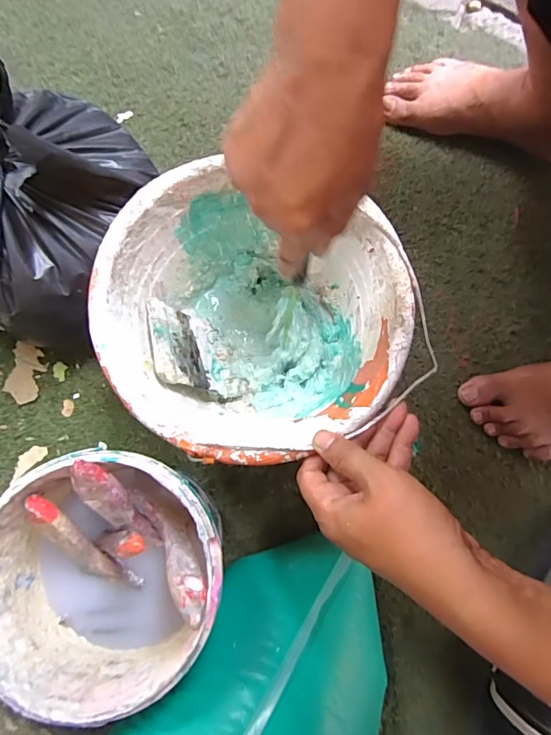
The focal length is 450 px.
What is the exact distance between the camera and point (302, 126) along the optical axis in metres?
0.230

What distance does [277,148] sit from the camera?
9.48 inches

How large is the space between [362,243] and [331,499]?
21.5cm

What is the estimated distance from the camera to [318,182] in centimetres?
24.4

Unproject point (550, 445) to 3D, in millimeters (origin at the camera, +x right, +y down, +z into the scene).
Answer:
(284, 80, 463)

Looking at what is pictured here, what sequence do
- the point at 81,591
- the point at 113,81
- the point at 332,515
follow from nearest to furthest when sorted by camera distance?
the point at 332,515 < the point at 81,591 < the point at 113,81

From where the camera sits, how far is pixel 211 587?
298mm

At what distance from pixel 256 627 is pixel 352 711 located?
0.322 ft

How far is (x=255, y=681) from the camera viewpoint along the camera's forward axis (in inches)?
13.08

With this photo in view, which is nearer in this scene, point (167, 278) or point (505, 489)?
point (167, 278)

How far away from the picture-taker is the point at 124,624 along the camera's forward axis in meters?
0.372

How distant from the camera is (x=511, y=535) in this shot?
458mm

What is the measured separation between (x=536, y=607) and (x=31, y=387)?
47.1 centimetres

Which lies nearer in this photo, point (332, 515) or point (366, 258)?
point (332, 515)

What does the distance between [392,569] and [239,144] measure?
25.5 cm

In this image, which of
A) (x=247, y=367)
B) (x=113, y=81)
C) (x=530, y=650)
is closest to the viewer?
(x=530, y=650)

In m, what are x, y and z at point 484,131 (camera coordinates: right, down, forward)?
(0.243, -0.273, 0.520)

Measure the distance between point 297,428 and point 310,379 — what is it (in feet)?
0.300

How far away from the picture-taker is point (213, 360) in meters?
0.446

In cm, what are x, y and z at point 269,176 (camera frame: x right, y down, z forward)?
(-0.3, -10.7, 25.1)

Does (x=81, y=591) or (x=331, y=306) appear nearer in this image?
(x=81, y=591)

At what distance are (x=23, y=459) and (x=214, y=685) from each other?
286 millimetres

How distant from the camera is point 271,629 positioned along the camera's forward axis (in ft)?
1.186
